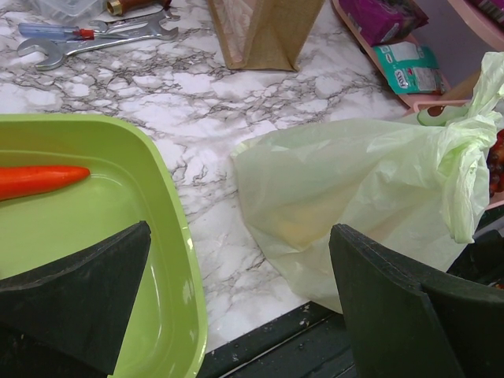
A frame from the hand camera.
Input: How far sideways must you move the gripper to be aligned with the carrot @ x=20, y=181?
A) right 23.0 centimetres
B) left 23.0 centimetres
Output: B
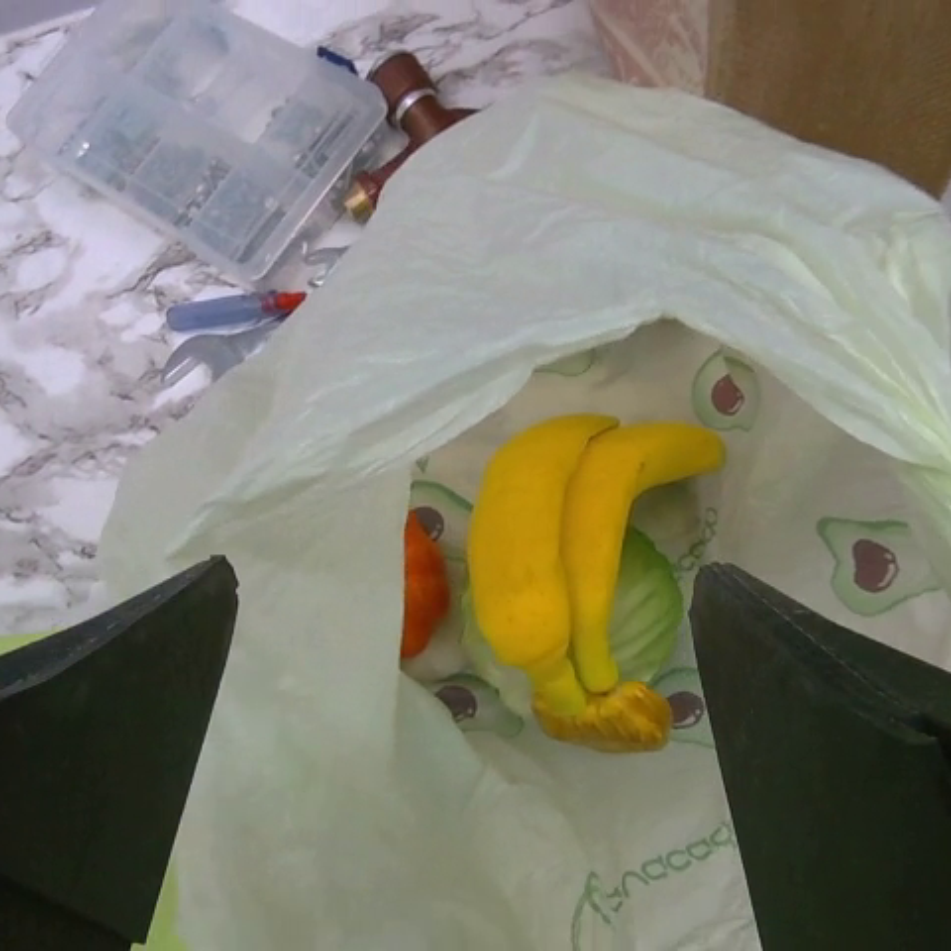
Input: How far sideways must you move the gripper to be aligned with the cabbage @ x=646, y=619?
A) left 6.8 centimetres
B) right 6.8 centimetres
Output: B
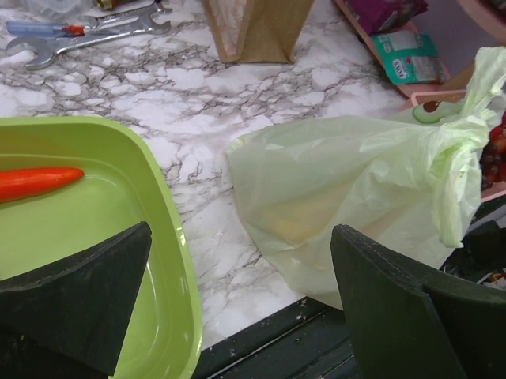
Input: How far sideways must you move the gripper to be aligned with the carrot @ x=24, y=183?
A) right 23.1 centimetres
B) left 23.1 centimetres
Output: B
